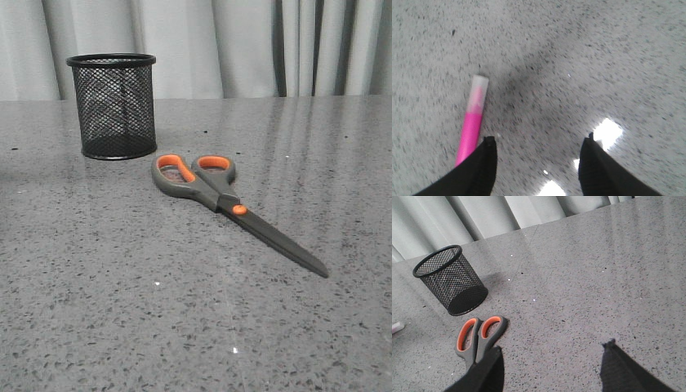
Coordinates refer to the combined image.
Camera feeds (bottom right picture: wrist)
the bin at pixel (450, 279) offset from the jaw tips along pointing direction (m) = 0.31
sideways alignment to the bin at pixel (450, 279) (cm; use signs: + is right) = -17
